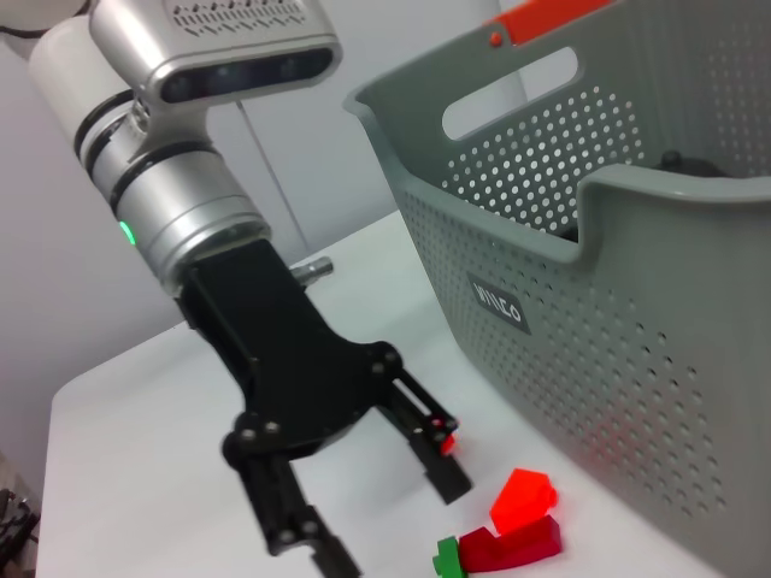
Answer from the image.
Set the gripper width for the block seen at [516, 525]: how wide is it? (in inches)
Around 1.3 inches across.
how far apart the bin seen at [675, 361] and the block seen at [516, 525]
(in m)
I'd say 0.149 meters.
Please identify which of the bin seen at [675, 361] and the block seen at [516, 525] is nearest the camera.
The closer one is the bin.
